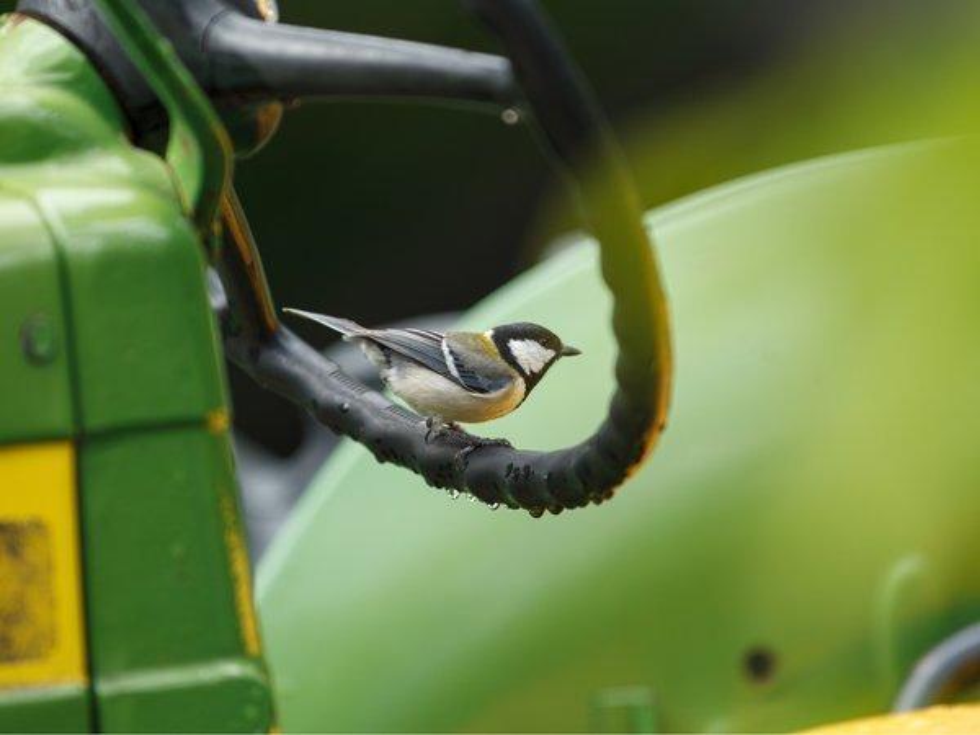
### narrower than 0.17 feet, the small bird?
yes

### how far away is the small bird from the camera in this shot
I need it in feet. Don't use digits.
four feet

